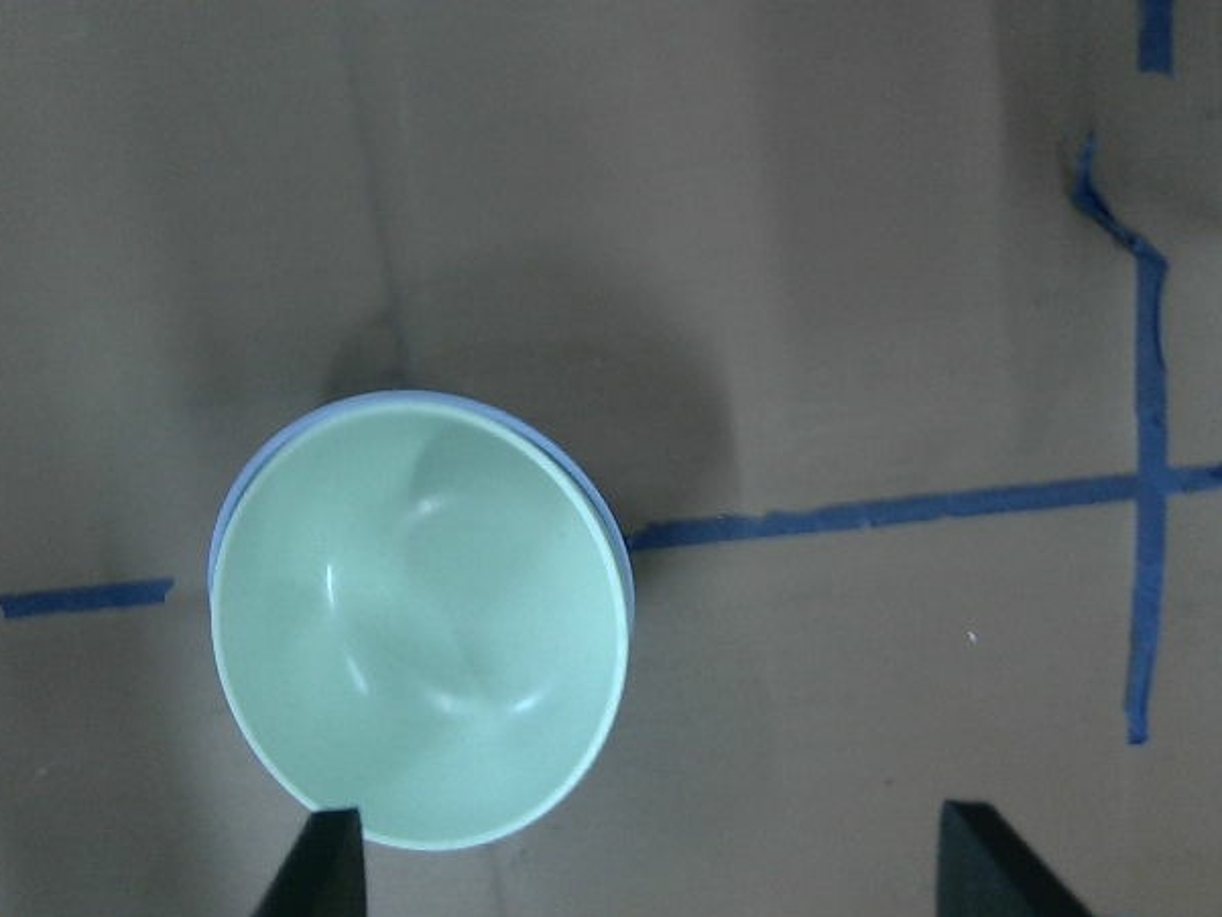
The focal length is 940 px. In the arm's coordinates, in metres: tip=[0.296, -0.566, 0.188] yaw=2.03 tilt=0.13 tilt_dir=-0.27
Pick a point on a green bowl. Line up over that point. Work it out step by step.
Green bowl: pixel (423, 588)
Where the gripper would land: (655, 548)
Gap right in the picture ≈ -0.084 m
Gap up in the picture ≈ -0.012 m
Picture right, in the arm's axes = (cos(yaw), sin(yaw)) = (cos(2.03), sin(2.03)) = (-0.443, 0.896)
Picture up, in the arm's axes = (-sin(yaw), cos(yaw)) = (-0.896, -0.443)
Move = gap right * picture right + gap up * picture up = -0.084 * (-0.443, 0.896) + (-0.012) * (-0.896, -0.443) = (0.048, -0.070) m
New position = tip + move = (0.296, -0.566) + (0.048, -0.070) = (0.344, -0.636) m
Length of the move = sqrt(0.048^2 + (-0.070)^2) = 0.085 m
Already lined up (within 0.02 m)? 0.085 >= 0.02, so no
